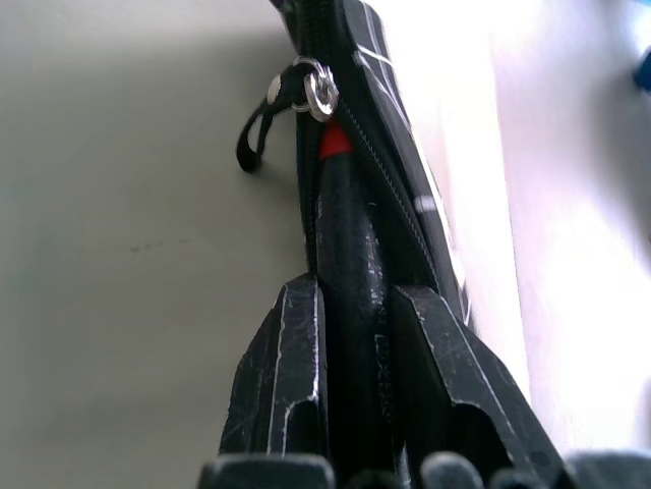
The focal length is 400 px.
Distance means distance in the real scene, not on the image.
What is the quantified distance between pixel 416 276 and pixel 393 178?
0.98 inches

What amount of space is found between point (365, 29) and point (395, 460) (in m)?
0.108

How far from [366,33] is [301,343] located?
0.298ft

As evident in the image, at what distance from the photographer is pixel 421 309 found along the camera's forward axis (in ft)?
0.249

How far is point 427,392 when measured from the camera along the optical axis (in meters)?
0.062

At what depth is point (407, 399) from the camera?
72mm

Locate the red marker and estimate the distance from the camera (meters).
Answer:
(344, 233), 0.096 meters

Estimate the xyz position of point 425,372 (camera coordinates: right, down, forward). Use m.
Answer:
(0.017, 0.020, 0.063)

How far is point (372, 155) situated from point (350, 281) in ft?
0.110

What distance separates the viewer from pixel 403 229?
0.099m

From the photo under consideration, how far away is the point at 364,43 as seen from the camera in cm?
11.0

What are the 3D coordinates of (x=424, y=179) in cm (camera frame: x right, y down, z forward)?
(2.8, -1.7, 10.8)

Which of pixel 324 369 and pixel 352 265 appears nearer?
pixel 324 369

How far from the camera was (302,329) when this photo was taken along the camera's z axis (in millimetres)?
69

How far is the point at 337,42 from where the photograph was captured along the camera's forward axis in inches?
4.22

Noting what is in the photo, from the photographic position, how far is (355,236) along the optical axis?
95 mm

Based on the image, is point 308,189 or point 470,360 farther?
point 308,189
